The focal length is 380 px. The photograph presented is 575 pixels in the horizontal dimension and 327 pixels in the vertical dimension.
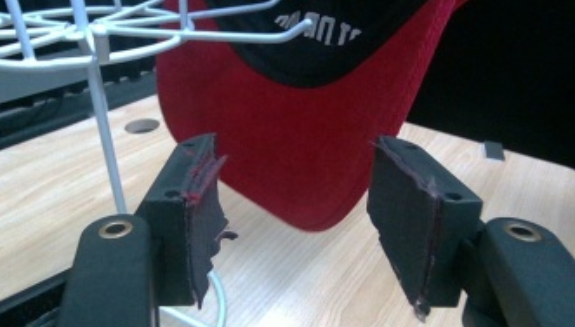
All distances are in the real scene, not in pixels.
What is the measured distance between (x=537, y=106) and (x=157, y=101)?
106.6cm

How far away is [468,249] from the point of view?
0.252 feet

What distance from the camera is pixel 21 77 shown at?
4.948 ft

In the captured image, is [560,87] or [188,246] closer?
[188,246]

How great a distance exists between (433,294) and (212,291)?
24.0 cm

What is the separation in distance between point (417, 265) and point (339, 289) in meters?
0.233

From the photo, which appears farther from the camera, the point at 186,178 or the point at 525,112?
the point at 525,112

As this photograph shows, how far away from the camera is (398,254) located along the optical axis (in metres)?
0.094

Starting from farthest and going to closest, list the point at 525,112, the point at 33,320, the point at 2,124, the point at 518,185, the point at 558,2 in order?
the point at 2,124 → the point at 525,112 → the point at 558,2 → the point at 518,185 → the point at 33,320

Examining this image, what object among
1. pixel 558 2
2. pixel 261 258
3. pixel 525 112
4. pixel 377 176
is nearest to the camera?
pixel 377 176

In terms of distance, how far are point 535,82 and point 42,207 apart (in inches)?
48.27

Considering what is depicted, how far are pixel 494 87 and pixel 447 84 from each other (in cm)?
12.9

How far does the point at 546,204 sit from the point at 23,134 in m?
2.045

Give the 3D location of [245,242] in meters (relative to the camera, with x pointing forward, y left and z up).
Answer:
(0.342, 0.038, -0.072)

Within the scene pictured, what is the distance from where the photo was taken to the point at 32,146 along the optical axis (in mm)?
476

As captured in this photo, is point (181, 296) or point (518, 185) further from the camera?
point (518, 185)

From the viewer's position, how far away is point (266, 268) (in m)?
0.318

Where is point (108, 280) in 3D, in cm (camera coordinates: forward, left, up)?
(5.6, 2.7, -1.8)

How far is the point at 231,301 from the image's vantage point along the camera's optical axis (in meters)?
0.287

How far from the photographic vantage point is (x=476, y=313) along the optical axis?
7.5 cm

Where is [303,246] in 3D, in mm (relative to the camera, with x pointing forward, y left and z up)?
(343, -13, -74)

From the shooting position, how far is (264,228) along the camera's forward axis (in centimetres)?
36.0

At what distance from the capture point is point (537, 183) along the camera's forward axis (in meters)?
0.445
